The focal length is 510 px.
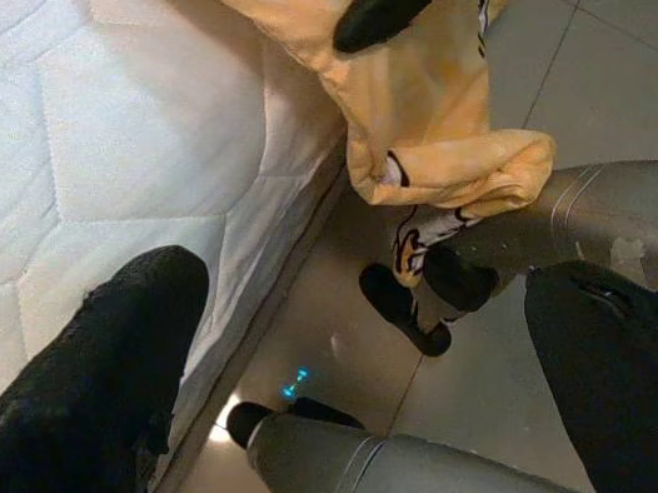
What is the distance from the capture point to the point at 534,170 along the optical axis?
1.302 feet

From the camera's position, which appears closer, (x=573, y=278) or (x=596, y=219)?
(x=573, y=278)

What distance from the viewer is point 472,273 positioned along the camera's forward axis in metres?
0.542

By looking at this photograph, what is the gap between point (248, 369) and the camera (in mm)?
816

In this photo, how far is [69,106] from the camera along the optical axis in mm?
255

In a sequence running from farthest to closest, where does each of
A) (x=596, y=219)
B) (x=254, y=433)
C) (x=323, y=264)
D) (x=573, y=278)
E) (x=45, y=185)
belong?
(x=323, y=264), (x=254, y=433), (x=596, y=219), (x=45, y=185), (x=573, y=278)

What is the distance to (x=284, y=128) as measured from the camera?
0.323m

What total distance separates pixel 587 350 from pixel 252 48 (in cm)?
26.7

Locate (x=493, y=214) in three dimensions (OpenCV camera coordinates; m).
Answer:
(0.140, -0.027, 0.437)

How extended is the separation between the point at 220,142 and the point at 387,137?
0.106 m

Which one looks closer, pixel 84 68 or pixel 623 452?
pixel 623 452

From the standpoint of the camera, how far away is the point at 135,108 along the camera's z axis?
10.48 inches

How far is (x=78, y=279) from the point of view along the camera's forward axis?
25.0 centimetres

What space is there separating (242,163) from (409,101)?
0.407 ft

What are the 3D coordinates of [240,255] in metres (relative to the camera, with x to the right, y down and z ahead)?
(-0.055, 0.006, 0.324)

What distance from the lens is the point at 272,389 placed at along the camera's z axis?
2.669 ft

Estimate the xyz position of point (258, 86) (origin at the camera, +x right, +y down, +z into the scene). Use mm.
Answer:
(-41, -94, 302)

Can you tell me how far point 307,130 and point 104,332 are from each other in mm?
286

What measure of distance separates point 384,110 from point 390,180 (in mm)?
62

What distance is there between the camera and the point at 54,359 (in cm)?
6.4

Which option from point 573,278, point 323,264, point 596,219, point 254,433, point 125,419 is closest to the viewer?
point 125,419

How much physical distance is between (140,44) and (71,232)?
0.107 meters

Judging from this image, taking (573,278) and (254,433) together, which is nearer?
(573,278)
